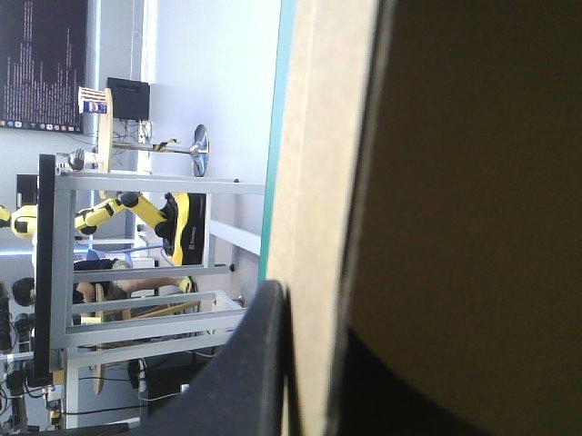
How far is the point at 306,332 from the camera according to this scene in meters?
0.091

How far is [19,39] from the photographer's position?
10.917 ft

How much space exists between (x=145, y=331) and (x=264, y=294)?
1.279 meters

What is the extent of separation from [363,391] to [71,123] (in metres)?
3.876

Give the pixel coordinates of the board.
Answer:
(327, 182)

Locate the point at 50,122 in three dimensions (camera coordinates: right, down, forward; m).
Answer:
(-1.795, -0.559, 3.444)

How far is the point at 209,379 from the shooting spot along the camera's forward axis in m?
0.074

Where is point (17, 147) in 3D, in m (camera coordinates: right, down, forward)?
(-1.973, -0.353, 3.328)

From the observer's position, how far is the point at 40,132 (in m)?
3.406

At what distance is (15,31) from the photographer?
3311mm

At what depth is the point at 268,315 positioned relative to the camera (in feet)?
0.312

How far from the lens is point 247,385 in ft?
0.233

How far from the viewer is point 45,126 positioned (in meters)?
3.430
